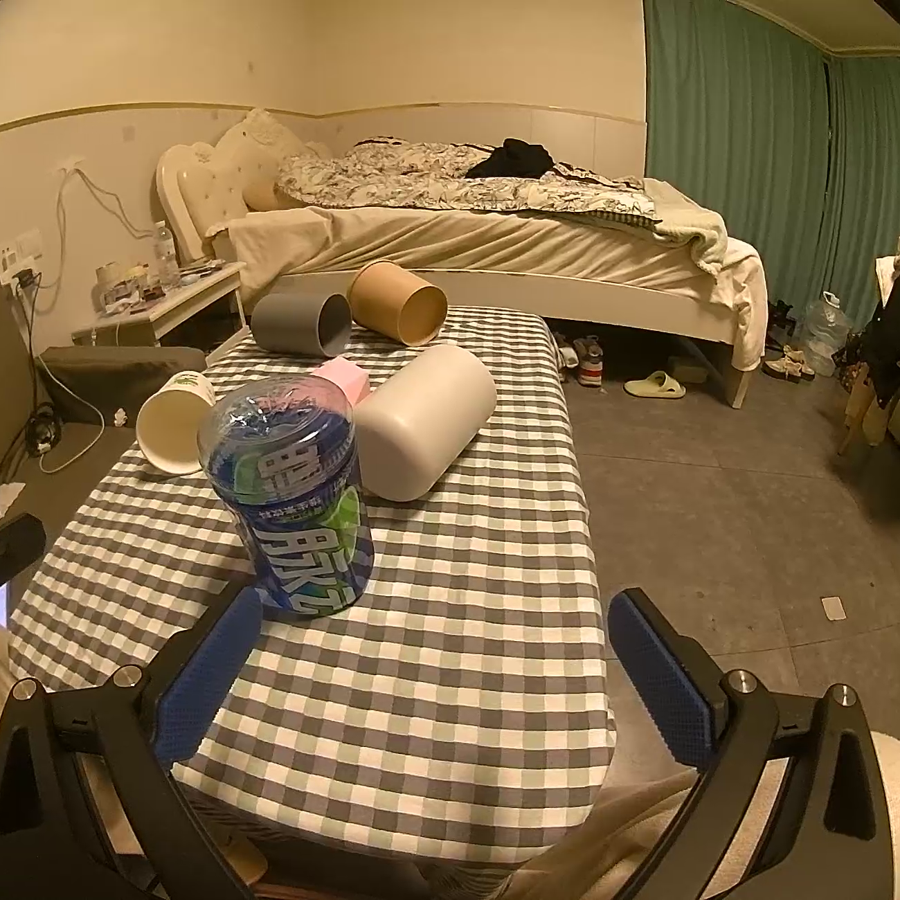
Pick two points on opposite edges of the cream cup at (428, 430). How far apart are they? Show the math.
True span ~ 6.7 cm
Edges: (377, 387), (458, 456)
Span in pixels = sqrt((458 - 377)**2 + (456 - 387)**2) = 106 px
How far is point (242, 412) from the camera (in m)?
0.168
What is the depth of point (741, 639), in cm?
65.5
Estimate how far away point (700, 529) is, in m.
0.891
